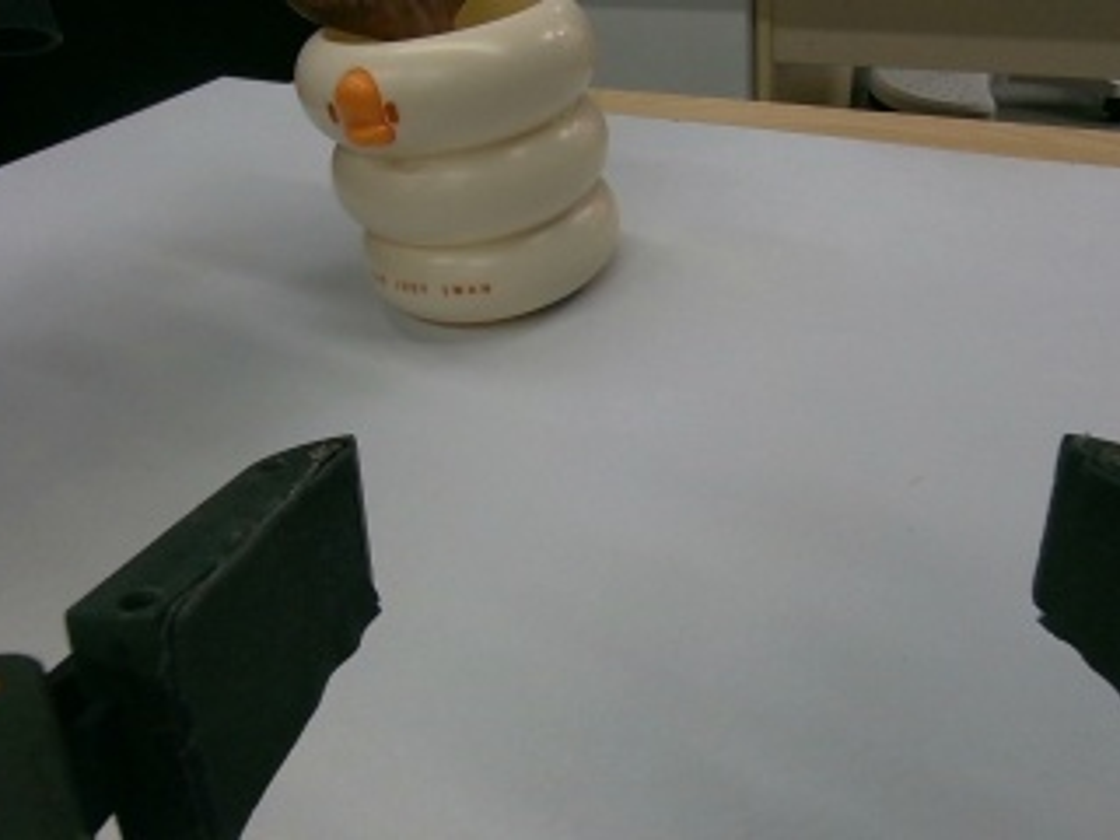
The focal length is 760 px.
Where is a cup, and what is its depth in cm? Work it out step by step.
Pixel: (470, 194)
Endpoints: (338, 190), (606, 135)
Apparent size = √((606 - 338)² + (190 - 135)²) = 274 px
True size ≈ 9.5 cm
Depth = focal length × true size / apparent size = 760 × 9.5 / 274 = 26.4 cm
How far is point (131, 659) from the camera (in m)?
0.058
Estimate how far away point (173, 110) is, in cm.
54.6
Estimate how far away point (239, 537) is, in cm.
6.8
